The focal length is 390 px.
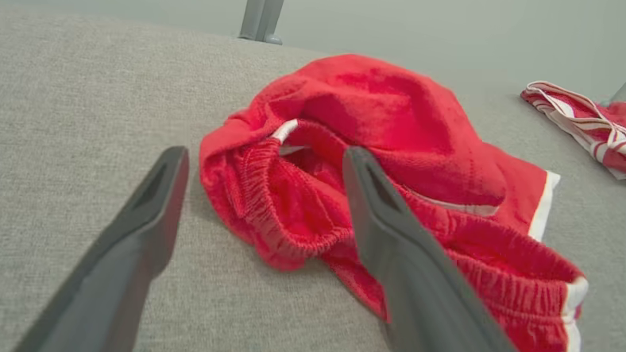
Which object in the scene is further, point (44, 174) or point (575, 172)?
point (575, 172)

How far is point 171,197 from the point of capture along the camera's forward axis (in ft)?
0.294

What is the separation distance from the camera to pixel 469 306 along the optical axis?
7.3cm

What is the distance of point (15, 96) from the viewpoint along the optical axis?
8.34 inches

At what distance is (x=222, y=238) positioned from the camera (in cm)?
19.8

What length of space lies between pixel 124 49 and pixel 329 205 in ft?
0.717

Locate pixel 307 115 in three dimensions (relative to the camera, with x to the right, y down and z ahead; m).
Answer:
(-0.003, -0.033, 0.212)

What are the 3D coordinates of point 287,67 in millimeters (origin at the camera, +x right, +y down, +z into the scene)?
(-23, -101, 355)

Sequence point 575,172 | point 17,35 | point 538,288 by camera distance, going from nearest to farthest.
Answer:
point 538,288
point 17,35
point 575,172

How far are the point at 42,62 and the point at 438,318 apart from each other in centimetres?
29.1

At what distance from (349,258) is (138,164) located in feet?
0.411

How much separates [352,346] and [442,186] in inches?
3.59

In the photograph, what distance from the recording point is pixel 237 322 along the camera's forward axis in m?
0.174

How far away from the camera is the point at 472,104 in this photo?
43.1 centimetres

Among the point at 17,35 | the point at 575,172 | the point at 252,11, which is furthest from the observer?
the point at 252,11

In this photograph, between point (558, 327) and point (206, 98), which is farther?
point (206, 98)

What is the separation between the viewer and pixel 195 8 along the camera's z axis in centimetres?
63.4

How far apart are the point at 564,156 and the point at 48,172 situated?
441 millimetres

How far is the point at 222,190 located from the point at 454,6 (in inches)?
29.69

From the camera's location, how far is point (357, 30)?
767 millimetres

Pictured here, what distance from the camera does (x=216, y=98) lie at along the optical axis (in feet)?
0.920

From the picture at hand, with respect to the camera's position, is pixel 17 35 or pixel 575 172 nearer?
pixel 17 35

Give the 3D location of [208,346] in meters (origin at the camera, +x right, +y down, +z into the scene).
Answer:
(-0.043, 0.071, 0.163)
